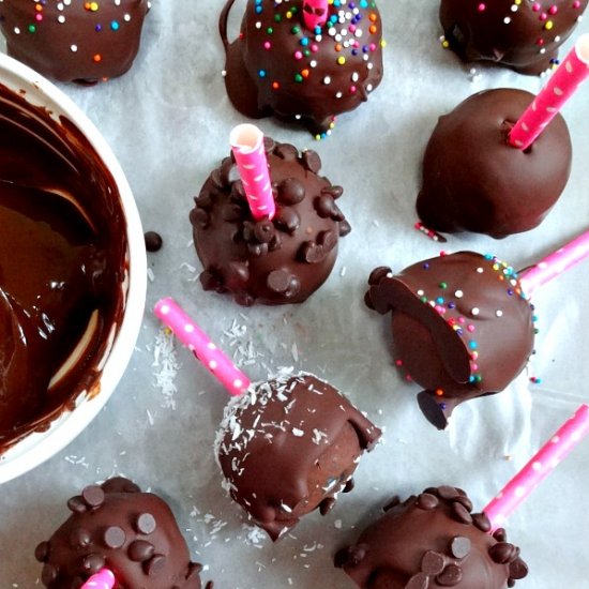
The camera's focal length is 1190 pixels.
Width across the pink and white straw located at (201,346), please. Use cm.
0.6 cm
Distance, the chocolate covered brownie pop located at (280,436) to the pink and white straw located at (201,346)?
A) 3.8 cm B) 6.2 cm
A) 3.8 cm
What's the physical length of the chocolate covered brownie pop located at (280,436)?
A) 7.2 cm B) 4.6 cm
A) 7.2 cm
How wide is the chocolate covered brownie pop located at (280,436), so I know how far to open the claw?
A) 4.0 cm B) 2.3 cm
A) 4.0 cm
